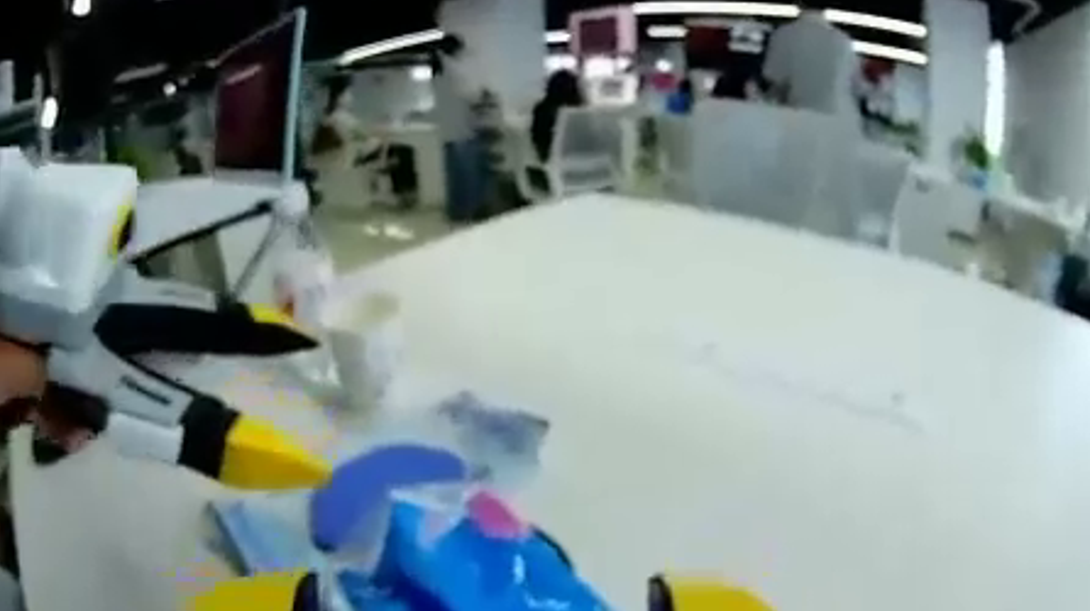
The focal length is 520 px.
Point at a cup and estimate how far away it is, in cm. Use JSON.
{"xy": [365, 336], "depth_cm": 37.7}
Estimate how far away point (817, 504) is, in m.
0.277
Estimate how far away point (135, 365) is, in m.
0.190
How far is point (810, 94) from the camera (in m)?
1.876
